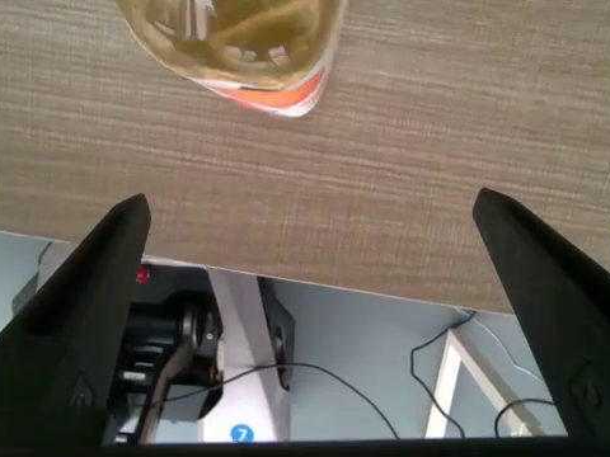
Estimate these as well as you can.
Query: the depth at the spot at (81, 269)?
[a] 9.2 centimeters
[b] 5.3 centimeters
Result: [a]
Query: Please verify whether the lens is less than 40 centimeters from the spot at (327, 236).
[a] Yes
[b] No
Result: [a]
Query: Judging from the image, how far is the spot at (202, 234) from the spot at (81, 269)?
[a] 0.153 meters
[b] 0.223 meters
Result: [a]
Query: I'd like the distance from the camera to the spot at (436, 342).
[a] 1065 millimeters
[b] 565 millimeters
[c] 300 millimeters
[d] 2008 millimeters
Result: [a]
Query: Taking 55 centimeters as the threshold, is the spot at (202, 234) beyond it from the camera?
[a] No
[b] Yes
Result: [a]
